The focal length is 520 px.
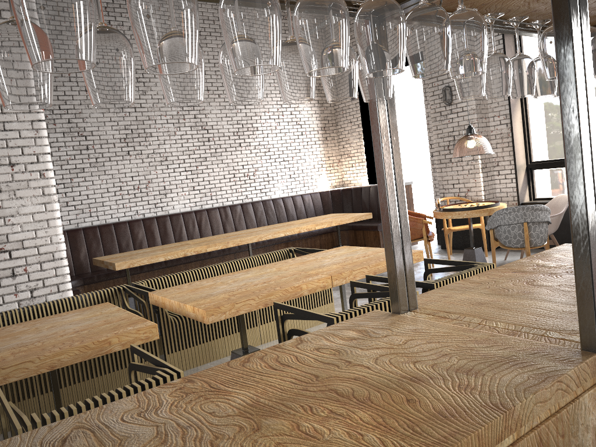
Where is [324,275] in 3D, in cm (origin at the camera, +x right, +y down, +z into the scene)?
(19, 46, 379)

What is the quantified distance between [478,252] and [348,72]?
19.9 ft

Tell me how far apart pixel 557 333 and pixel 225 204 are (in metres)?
8.27

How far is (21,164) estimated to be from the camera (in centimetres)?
421

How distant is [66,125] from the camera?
7.75 meters

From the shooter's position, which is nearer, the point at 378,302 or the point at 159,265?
the point at 378,302

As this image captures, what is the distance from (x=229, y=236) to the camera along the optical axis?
7.47 m

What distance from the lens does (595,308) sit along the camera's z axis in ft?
3.65

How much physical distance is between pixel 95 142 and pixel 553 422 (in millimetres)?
8014

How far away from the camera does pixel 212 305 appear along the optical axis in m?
3.25

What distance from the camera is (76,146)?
7.83 meters

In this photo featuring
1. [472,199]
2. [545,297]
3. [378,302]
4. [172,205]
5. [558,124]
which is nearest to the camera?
[545,297]

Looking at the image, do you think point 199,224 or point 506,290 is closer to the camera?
point 506,290

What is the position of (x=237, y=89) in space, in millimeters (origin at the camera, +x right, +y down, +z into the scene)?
(-131, -266, 1115)

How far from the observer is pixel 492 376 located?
107 centimetres

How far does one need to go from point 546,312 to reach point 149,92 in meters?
8.05

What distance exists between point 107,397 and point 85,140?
6.64m

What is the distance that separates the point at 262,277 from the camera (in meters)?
3.97

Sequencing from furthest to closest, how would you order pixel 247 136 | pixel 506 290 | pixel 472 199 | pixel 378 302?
pixel 247 136 → pixel 472 199 → pixel 378 302 → pixel 506 290

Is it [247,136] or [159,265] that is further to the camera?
[247,136]

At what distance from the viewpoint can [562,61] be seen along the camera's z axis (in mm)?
1094

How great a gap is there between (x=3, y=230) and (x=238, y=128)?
5749mm

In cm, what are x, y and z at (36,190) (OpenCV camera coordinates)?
(-216, -18, 427)
